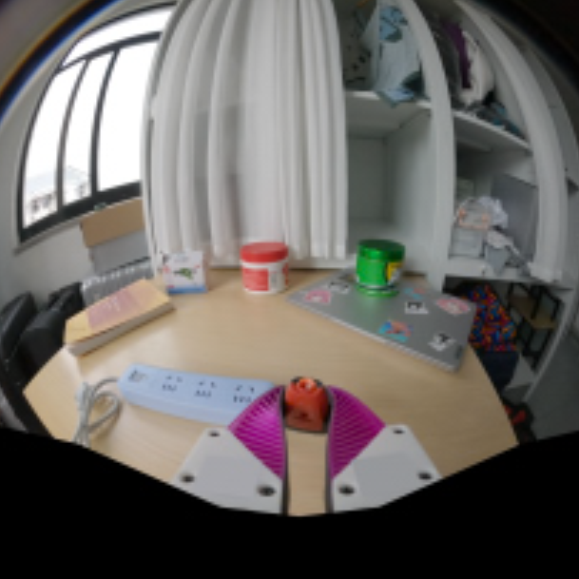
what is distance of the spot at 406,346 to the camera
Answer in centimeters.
29.7 cm.
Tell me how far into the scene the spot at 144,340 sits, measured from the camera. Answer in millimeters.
358 mm.
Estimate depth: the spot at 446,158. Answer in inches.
17.3 in.
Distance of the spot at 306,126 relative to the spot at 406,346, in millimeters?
456 mm.
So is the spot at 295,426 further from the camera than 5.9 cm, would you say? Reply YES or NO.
YES.
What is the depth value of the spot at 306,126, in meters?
0.441 m.
